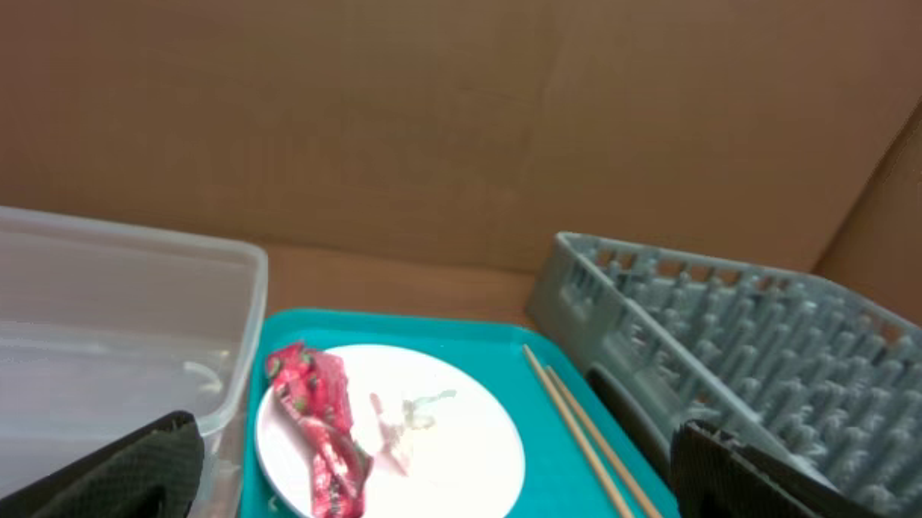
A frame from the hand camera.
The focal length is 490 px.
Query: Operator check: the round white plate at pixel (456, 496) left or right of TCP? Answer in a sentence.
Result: Relative to the end effector, the round white plate at pixel (456, 496) falls on the right.
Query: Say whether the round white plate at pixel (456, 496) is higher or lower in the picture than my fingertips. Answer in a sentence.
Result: The round white plate at pixel (456, 496) is lower in the picture.
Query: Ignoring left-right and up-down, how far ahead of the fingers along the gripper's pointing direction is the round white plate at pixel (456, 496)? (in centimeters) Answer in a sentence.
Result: In the gripper's forward direction, the gap from the tips to the round white plate at pixel (456, 496) measures 15.3 cm.
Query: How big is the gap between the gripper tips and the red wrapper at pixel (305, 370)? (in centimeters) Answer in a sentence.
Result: The red wrapper at pixel (305, 370) sits 27.0 cm from the gripper's fingertips.
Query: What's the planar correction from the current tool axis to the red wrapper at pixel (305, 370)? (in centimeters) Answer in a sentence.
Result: In the tool frame, pointing the fingers straight at the red wrapper at pixel (305, 370) calls for a shift of 9.4 cm left and 14.6 cm down.
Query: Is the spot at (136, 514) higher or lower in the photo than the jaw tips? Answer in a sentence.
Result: In the photo, the spot at (136, 514) appears lower than the jaw tips.
